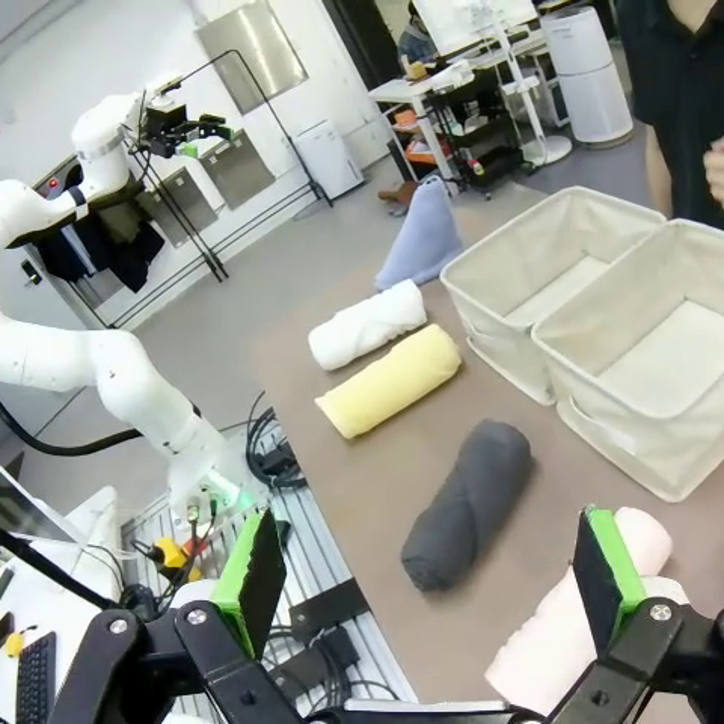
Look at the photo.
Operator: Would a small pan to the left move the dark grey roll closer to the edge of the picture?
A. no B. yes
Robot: B
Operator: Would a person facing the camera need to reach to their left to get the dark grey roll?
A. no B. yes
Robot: B
